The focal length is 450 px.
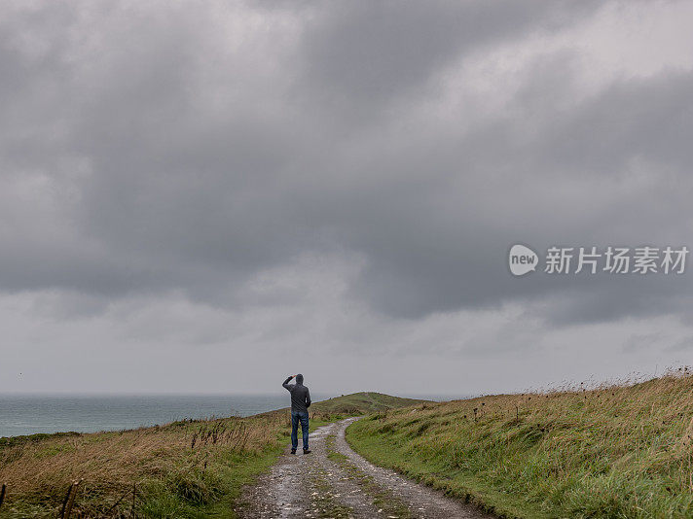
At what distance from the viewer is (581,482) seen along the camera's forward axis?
433 inches

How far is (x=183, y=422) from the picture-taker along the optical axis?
40583 mm

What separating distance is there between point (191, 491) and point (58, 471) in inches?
129

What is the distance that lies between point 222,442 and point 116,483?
1065 cm

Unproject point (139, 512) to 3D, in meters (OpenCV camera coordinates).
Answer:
(-4.50, 5.53, 9.61)

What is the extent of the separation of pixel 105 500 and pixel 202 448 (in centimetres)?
815

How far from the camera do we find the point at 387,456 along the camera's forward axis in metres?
21.8

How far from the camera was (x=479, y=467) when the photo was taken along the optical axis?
15.8m

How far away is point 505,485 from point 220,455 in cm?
1077

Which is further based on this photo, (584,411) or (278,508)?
(584,411)

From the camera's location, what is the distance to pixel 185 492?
1179 cm

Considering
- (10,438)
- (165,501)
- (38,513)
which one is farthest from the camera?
(10,438)

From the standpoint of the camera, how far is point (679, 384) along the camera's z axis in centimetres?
2011

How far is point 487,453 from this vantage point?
16540 mm

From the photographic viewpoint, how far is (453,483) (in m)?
14.1

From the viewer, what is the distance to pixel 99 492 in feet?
31.8

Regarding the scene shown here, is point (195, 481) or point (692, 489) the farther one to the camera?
point (195, 481)

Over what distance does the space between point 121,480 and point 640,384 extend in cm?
2379

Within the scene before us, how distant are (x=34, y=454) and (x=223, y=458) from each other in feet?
41.2

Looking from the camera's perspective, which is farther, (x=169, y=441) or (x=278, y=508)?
(x=169, y=441)

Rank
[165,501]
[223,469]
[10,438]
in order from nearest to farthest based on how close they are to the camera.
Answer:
[165,501] → [223,469] → [10,438]

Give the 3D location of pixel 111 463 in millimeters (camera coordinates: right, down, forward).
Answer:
(-6166, 5366, 11567)

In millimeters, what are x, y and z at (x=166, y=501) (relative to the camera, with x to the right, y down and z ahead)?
(-4305, 5833, 10597)
